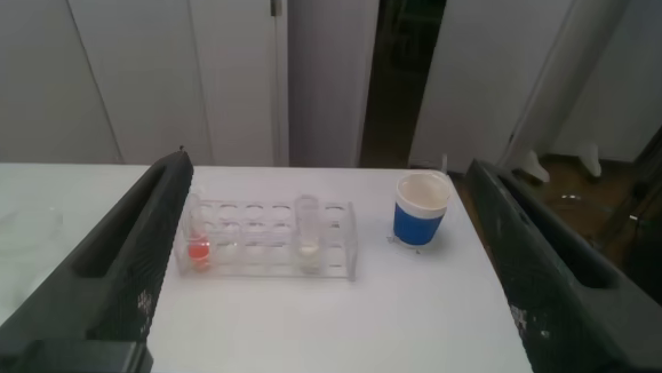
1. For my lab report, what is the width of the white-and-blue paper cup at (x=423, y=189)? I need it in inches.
Roughly 2.5 in.
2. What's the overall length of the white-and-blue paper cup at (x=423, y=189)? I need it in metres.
I make the white-and-blue paper cup at (x=423, y=189) about 0.104 m.
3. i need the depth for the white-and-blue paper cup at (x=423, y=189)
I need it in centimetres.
That's 51.4 cm.
